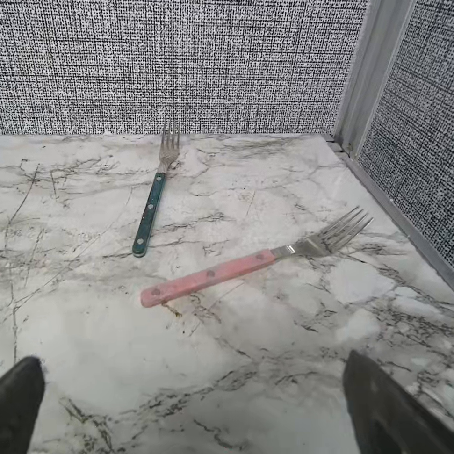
How far in front of the tool tip does the green-handled fork at (151, 212) sit along the approach axis, ignoring sideways offset? Answer in centimeters. Round it.
Answer: 21 centimetres.
What forward advance puts the fingertips level with the pink-handled fork at (209, 277)? Answer in centimeters. Round it.
Answer: 14 centimetres.
Work out how far left or right the pink-handled fork at (209, 277) is from the claw. Answer in centimeters. Round it.
Answer: Right by 1 centimetre.
